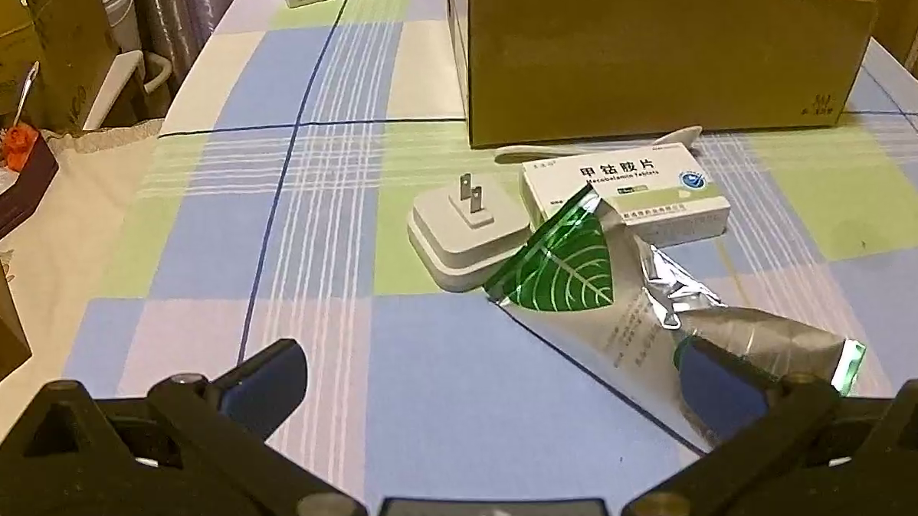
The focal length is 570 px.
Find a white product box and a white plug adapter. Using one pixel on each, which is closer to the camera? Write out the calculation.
White product box: at (659, 189), depth ≈ 36.0 cm
White plug adapter: at (467, 226), depth ≈ 32.5 cm
Depths: 32.5 < 36.0
Closer: white plug adapter
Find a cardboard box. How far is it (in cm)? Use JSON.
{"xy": [591, 16], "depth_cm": 35.7}
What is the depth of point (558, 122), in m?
0.417
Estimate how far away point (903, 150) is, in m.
0.443
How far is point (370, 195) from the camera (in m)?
0.385
